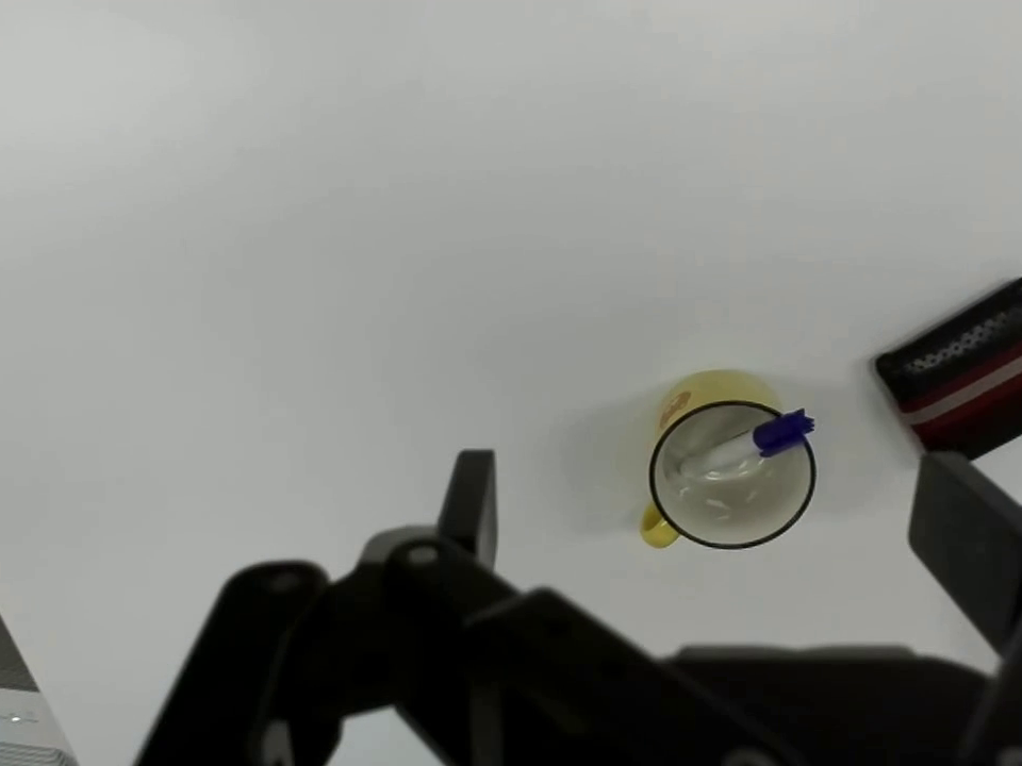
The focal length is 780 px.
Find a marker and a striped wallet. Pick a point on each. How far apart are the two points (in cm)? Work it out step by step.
Marker: at (754, 445), depth ≈ 46.4 cm
Striped wallet: at (990, 366), depth ≈ 48.5 cm
Gap in the image plane ≈ 15.9 cm
Depth gap = 48.5 - 46.4 = 2.1 cm
Total distance = sqrt(gap in the image plane^2 + depth gap^2) = sqrt(15.9^2 + 2.1^2) = 16.0 cm
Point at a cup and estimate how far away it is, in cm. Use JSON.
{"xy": [734, 518], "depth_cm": 48.2}
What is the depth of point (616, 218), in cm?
50.3
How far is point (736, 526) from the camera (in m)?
0.48
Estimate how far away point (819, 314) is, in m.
0.51
